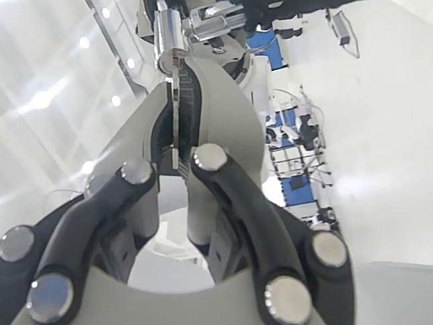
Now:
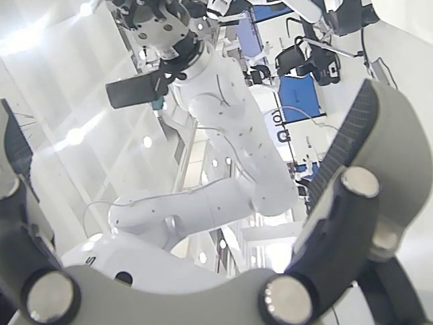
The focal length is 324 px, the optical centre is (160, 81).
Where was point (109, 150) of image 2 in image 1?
[78, 112]
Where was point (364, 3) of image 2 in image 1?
out of view
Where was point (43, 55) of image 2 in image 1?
out of view
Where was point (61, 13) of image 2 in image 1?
out of view
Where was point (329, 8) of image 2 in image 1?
out of view
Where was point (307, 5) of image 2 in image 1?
out of view
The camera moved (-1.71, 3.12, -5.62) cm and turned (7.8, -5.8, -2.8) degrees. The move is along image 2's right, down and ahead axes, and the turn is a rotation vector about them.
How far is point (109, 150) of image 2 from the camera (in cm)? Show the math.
Same point in image 1: (78, 112)
Lens distortion: small
Corrected for the turn = (78, 112) rotated by (-7.8, 5.8, 2.8) degrees = (108, 153)
Parallax in y = 153 - 150 = 3 px, too small to triangulate
Depth ≈ 539.1 cm
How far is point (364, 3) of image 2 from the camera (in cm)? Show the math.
Same point in image 1: out of view, so can't triangulate
Depth ≈ 151.4 cm
